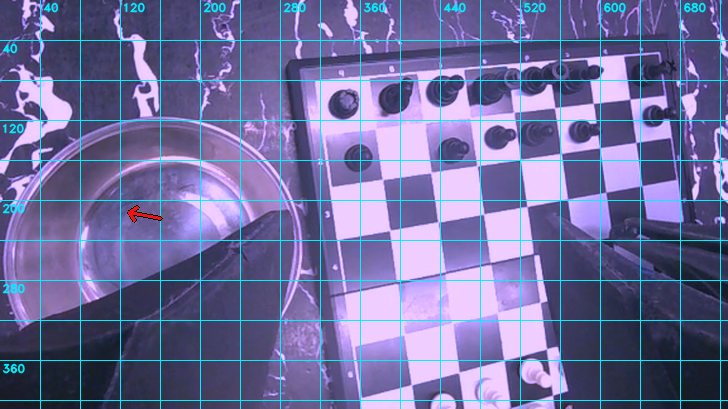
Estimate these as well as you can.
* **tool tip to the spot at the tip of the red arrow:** 220 mm
